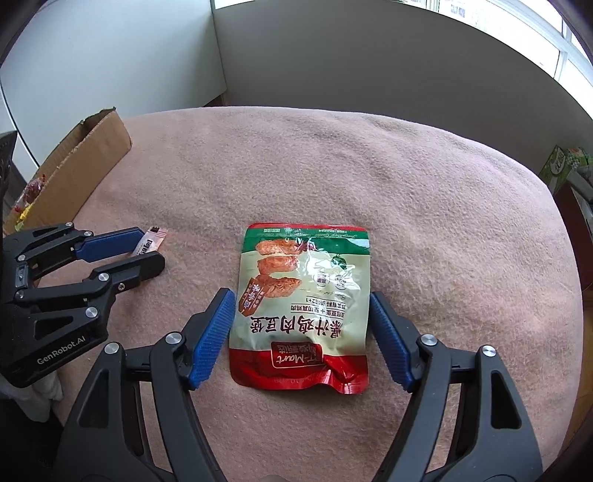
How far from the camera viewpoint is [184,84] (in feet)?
1.619

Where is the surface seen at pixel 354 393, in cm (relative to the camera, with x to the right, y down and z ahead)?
(2.8, 7.9, 9.1)

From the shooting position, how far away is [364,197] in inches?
6.13

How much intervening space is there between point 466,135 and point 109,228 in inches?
31.00

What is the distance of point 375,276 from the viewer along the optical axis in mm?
124

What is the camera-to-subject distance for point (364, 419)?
8.2 centimetres

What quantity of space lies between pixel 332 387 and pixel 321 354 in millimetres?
18

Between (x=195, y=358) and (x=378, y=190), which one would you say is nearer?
(x=195, y=358)

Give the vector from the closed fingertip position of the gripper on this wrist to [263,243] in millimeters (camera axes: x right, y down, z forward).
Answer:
(-22, -31, 7)

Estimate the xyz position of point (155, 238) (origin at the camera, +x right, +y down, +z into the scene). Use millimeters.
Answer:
(-109, 3, 151)

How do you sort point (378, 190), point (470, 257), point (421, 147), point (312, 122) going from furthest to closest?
1. point (312, 122)
2. point (421, 147)
3. point (378, 190)
4. point (470, 257)

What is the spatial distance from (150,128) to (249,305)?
1.017ft

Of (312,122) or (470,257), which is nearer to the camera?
(470,257)

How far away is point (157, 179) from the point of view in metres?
0.189

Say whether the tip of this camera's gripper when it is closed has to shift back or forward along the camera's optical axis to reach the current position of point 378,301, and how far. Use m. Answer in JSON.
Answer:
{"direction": "back", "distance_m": 0.026}

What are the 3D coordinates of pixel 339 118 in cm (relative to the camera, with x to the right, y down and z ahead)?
(4.5, -12.3, 21.8)

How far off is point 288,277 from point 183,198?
4.54 inches

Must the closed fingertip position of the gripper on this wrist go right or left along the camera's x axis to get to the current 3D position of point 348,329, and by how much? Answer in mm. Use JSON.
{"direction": "right", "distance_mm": 24}

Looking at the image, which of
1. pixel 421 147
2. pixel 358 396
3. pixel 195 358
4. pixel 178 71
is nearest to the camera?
pixel 195 358

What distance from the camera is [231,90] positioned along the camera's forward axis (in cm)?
65.8

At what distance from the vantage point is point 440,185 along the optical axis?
0.158 meters

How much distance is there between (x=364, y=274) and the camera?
0.120 meters

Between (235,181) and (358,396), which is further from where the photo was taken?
(235,181)

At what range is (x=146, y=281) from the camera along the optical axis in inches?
5.24

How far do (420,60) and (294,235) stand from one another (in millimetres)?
589

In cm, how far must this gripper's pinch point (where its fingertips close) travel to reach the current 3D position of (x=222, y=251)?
5.8

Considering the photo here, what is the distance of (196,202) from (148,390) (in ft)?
0.464
